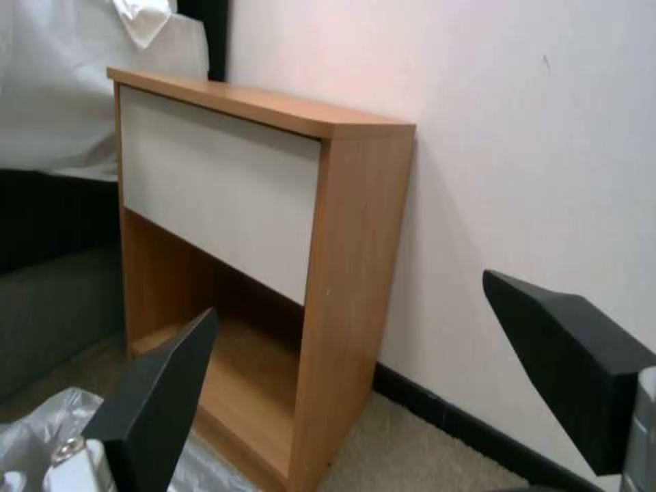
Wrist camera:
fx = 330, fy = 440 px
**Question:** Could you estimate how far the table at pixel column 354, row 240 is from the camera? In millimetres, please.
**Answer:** 460

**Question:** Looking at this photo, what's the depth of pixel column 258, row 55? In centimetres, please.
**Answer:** 75.7

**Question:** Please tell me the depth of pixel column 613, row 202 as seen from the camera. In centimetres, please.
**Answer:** 48.4

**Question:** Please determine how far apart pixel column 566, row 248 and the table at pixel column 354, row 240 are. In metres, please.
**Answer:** 0.348

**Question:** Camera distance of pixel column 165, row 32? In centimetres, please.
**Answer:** 63.6

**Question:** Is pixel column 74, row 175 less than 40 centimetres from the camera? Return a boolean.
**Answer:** False

